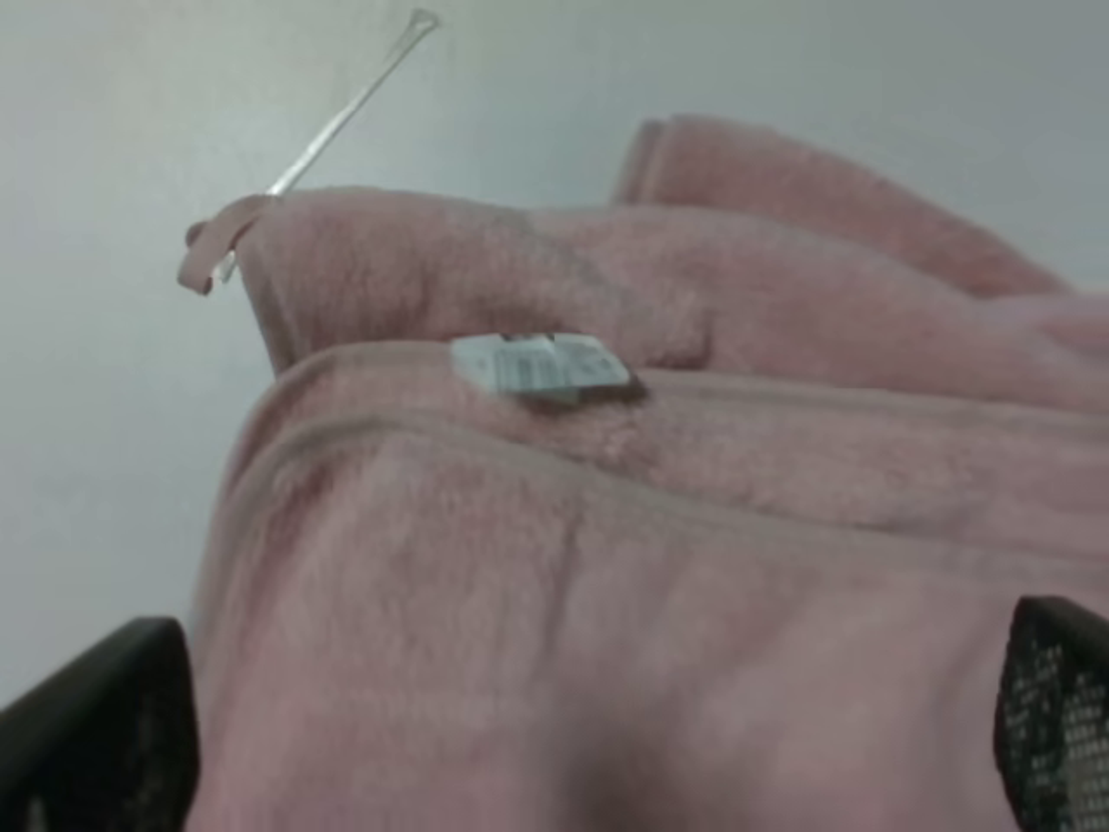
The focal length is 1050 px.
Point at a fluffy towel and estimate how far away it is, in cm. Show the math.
Location: (690, 160)
Endpoints: (631, 149), (1015, 250)
Apparent span = √((1015 - 631)² + (250 - 149)²) = 397 px
Real span ≈ 9.0 cm
Distance from the camera = focal length × real span / apparent span = 1050 × 9.0 / 397 = 23.8 cm
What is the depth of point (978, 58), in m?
0.241
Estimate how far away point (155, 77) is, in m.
0.258
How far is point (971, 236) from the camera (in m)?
0.239
